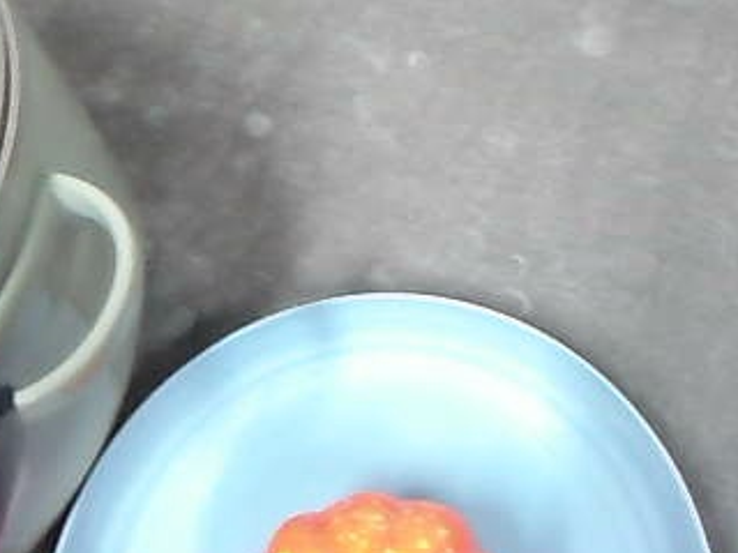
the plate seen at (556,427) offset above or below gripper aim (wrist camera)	120 mm down.
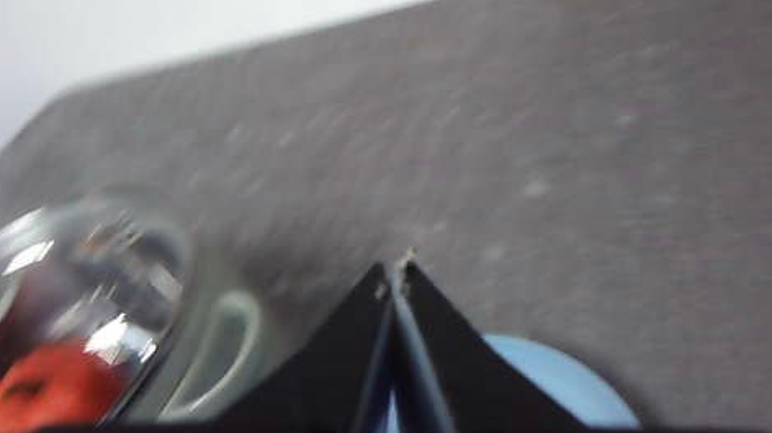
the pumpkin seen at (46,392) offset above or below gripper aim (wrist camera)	198 mm down.
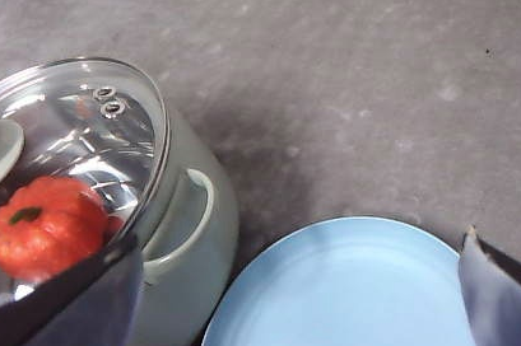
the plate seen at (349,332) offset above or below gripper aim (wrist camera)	192 mm down.
